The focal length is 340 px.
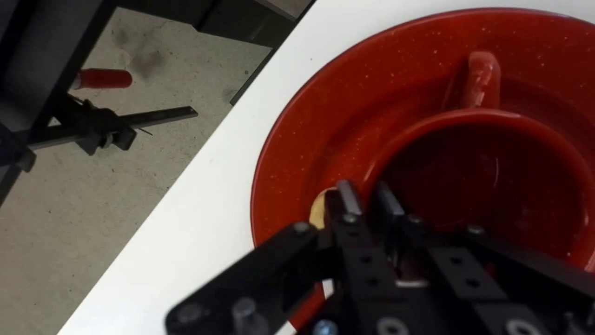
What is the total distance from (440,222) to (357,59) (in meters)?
0.118

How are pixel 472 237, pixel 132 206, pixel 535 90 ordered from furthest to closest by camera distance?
pixel 132 206 > pixel 535 90 > pixel 472 237

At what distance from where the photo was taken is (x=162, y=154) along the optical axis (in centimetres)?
145.9

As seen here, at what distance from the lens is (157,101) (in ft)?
4.674

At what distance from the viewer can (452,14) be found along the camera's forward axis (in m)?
0.181

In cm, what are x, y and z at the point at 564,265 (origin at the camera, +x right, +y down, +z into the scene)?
(8.1, 3.0, 10.4)

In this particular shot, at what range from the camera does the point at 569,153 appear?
15.2cm

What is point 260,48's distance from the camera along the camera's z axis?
1.278 m

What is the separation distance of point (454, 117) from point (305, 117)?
0.091 meters

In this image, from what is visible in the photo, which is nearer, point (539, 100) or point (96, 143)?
point (539, 100)

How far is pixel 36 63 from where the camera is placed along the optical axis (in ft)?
0.815

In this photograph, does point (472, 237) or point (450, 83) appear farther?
point (450, 83)

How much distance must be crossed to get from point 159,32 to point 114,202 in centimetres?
78.7

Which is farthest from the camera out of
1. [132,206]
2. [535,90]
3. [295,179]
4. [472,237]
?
[132,206]

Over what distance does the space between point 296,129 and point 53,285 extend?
84.69 inches

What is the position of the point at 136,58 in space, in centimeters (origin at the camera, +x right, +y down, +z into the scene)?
(-66.2, -45.0, 140.0)

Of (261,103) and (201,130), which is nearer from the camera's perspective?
(261,103)

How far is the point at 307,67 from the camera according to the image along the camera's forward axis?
9.20 inches

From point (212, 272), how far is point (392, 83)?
21.7 cm

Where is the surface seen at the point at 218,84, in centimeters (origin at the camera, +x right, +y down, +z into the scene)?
(-31.7, -32.9, 134.9)

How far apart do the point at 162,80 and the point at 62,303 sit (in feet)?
4.471

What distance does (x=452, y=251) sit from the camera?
0.103 meters

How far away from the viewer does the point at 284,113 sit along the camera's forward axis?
0.714 feet
